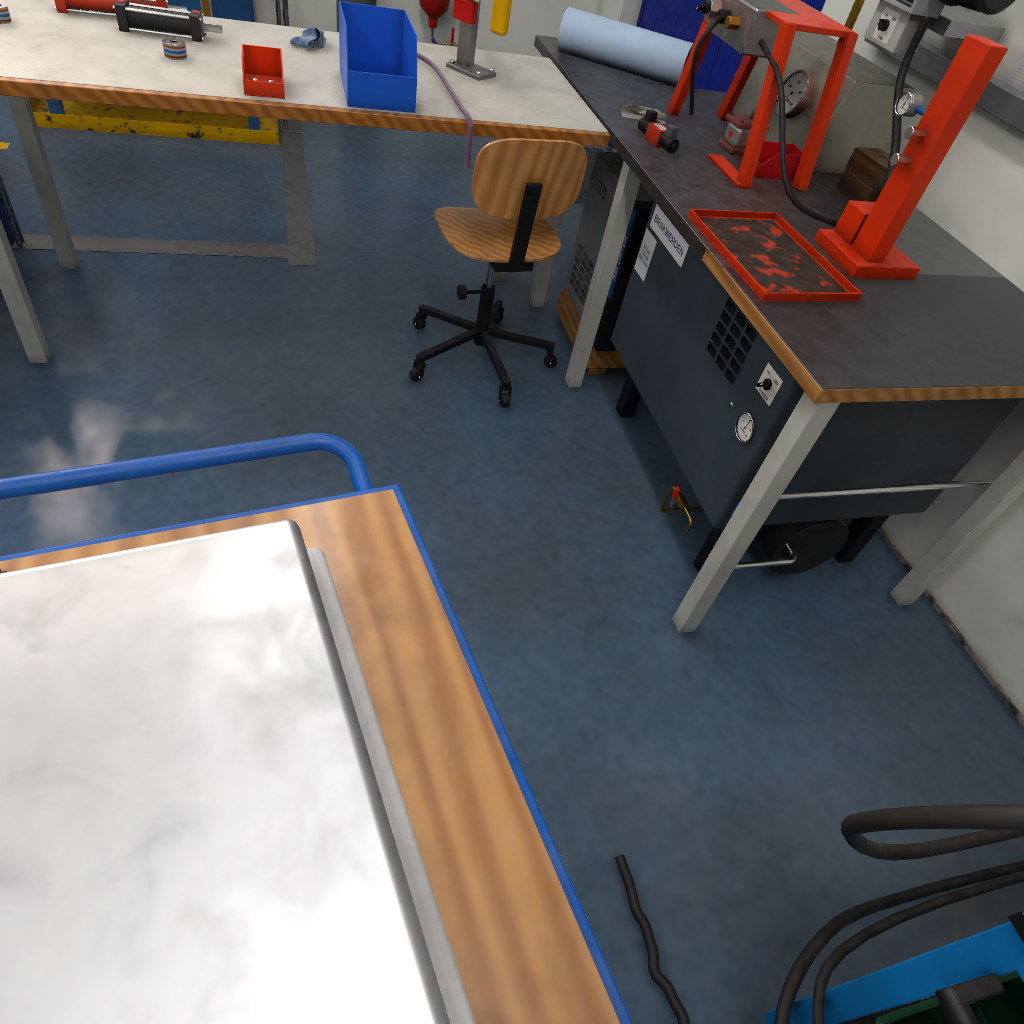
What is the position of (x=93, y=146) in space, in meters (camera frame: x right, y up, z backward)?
(-2.131, 1.861, -3.596)

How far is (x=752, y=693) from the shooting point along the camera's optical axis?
202.6 cm

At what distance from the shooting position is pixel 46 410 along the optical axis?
2316 mm

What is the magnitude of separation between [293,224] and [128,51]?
1.307 metres

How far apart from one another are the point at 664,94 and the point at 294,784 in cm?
290.5

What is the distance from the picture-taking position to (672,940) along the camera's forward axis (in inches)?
61.29

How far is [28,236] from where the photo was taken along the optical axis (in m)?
2.959

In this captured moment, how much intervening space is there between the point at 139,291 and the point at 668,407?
2153 millimetres

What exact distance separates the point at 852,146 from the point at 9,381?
290.2cm

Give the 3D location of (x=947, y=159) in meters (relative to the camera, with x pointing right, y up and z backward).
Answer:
(1.375, 1.113, -2.230)

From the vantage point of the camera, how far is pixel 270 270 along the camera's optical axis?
10.152ft

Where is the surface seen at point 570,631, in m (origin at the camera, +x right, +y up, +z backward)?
(0.171, -0.350, -2.067)

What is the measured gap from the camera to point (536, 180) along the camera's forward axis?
85.67 inches

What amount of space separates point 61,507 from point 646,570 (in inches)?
69.90

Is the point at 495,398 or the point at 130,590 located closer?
the point at 130,590

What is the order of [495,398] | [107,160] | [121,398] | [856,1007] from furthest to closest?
[107,160], [495,398], [121,398], [856,1007]

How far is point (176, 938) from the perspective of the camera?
363 mm

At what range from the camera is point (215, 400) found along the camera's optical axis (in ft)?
8.136

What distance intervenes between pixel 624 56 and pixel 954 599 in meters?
2.292

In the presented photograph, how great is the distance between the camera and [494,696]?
188.5 cm

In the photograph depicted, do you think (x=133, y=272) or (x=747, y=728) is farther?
(x=133, y=272)

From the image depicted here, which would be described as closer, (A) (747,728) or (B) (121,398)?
(A) (747,728)

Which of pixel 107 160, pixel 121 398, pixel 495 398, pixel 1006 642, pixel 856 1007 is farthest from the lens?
pixel 107 160
